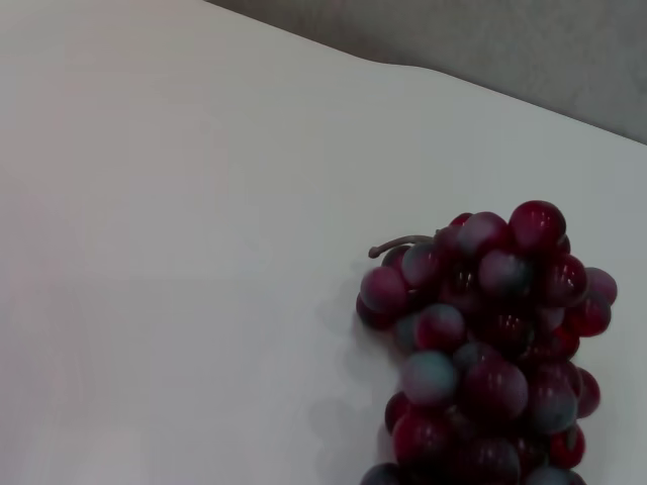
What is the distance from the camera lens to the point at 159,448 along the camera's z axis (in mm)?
203

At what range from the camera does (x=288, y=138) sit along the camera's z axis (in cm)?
36.0

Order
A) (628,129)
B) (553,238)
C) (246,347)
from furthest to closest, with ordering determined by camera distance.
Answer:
(628,129)
(246,347)
(553,238)

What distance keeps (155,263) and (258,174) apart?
0.09 m

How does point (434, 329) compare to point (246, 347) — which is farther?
point (246, 347)

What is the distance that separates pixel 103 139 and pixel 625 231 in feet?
0.98

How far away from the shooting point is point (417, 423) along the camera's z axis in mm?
194

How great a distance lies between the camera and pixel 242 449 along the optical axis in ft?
0.69

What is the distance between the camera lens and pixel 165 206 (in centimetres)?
29.1

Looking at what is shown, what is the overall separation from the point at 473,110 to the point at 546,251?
0.24 m

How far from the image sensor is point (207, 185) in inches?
12.25

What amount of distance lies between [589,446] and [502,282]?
0.09 metres

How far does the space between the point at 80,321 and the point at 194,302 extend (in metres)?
0.04

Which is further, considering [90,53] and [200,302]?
[90,53]

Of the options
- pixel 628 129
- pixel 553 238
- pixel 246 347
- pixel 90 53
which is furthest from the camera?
pixel 628 129

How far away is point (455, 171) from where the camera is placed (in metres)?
0.37

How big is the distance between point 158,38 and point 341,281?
0.781 feet

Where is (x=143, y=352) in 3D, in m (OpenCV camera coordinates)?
(-0.070, 0.040, 0.229)

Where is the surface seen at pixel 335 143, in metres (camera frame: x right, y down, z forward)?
(0.003, -0.060, 0.366)

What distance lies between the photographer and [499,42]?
1.438ft

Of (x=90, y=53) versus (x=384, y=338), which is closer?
(x=384, y=338)

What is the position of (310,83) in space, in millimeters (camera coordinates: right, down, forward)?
(-13, -109, 415)

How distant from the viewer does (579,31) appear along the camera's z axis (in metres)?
0.42
